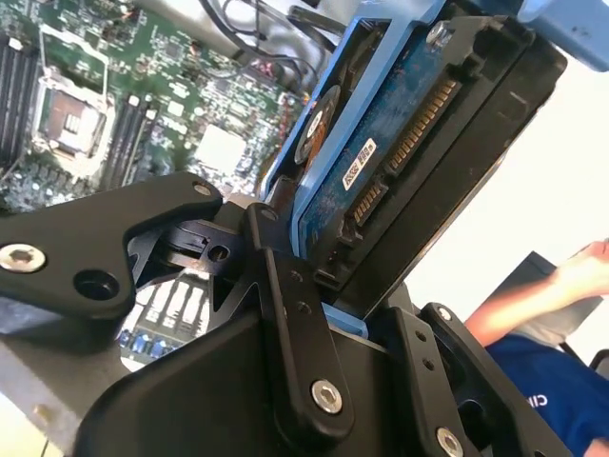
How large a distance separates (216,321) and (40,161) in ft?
1.496

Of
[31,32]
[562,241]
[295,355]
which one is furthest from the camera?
[562,241]

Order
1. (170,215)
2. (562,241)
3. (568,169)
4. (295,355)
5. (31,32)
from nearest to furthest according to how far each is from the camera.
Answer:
(295,355), (170,215), (31,32), (568,169), (562,241)

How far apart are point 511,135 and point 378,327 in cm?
6.1

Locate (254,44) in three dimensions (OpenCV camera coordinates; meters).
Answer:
(-0.050, -0.190, 0.391)

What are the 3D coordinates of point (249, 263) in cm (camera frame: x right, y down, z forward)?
(-1.4, 1.0, 10.0)

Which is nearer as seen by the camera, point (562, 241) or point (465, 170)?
point (465, 170)

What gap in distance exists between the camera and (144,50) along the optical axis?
0.386 metres

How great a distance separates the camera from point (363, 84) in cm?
11.8

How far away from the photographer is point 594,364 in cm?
106.1

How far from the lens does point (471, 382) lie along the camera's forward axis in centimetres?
10.1

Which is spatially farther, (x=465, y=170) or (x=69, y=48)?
(x=69, y=48)

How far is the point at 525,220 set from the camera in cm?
52.8

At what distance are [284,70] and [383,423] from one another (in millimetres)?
390

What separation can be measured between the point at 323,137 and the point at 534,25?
0.078m

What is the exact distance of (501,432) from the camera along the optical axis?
0.089m

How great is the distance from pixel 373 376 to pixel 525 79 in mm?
74

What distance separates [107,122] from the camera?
0.419 meters

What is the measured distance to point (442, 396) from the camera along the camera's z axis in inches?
3.22

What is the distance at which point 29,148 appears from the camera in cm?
43.4

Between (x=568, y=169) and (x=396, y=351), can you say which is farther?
(x=568, y=169)

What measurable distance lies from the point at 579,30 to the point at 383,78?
48mm

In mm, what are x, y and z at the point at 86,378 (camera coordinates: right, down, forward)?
(-35, 25, 61)
